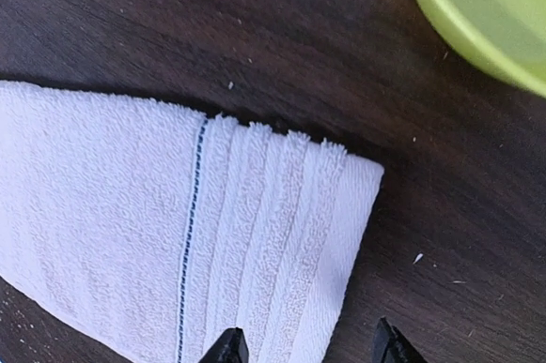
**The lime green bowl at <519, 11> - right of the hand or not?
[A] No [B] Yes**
B

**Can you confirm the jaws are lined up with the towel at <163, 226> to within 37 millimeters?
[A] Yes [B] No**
B

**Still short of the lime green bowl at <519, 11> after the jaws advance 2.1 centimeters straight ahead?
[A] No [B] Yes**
B

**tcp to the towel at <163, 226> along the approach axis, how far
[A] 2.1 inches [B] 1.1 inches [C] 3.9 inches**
A

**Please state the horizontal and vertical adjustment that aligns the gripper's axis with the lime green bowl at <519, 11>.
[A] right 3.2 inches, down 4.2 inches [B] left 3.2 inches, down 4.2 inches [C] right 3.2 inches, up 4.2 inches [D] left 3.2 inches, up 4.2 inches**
C

